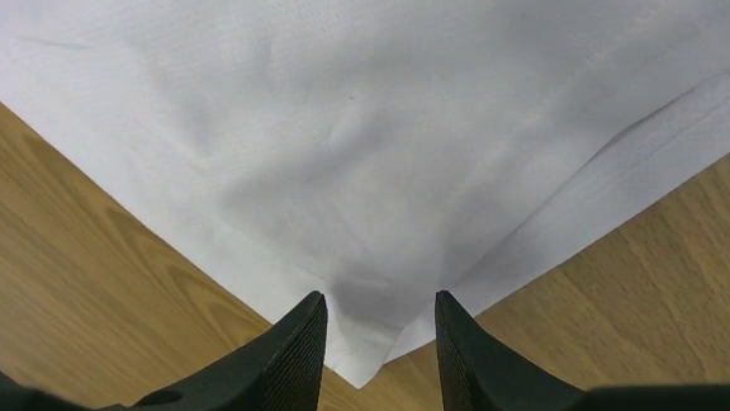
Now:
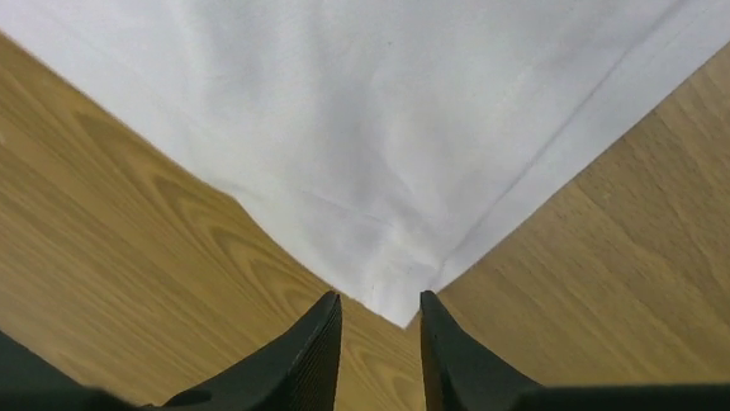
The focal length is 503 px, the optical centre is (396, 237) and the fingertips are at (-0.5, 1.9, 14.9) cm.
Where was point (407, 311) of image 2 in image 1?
[365, 372]
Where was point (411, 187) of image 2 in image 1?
[369, 248]
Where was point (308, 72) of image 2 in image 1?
[259, 120]
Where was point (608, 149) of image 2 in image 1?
[601, 239]
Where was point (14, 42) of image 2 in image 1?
out of view
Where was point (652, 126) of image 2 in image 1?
[650, 221]
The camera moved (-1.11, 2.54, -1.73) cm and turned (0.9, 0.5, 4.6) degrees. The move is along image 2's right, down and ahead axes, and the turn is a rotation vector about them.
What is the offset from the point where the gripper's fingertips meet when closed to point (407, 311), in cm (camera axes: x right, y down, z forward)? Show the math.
Same point in image 1: (365, 372)
Lens distortion: small
With the camera's turn undone = (365, 372) rotated by (-0.9, -0.5, -4.6) degrees = (372, 383)
Disparity in y = 383 - 311 = 72 px
Pixels from centre = 383 - 237 = 146 px
Depth = (focal length * move down - pixels from centre * move ahead) / disparity = (503 * 2.54 - 146 * (-1.73)) / 72 = (1277.62 - (-252.58)) / 72 = 1530.2 / 72 = 21.3 cm
Right of the camera = (x - centre x) * depth / focal length = (407 - 396) * 21.3 / 503 = 0.5 cm
Down from the camera = (y - centre y) * depth / focal length = (311 - 237) * 21.3 / 503 = 3.1 cm
Offset = (right, down, depth) - fingertips = (0.5, 3.1, 21.3) - (-0.5, 1.9, 14.9) = (1.0, 1.2, 6.4) cm
Would the fingertips close on that exact spot? no
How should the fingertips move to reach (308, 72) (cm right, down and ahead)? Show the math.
Same point in image 1: (259, 120)
Lens distortion: small
With the camera's turn undone = (259, 120) rotated by (-0.9, -0.5, -4.6) degrees = (246, 140)
Disparity in y = 140 - 72 = 68 px
Pixels from centre = 140 - 237 = -97 px
Depth = (focal length * move down - pixels from centre * move ahead) / disparity = (503 * 2.54 - (-97) * (-1.73)) / 68 = (1277.62 - 167.81) / 68 = 1109.81 / 68 = 16.3 cm
Right of the camera = (x - centre x) * depth / focal length = (308 - 396) * 16.3 / 503 = -2.9 cm
Down from the camera = (y - centre y) * depth / focal length = (72 - 237) * 16.3 / 503 = -5.3 cm
Offset = (right, down, depth) - fingertips = (-2.9, -5.3, 16.3) - (-0.5, 1.9, 14.9) = (-2.4, -7.2, 1.4) cm
Would the fingertips close on that exact spot? no
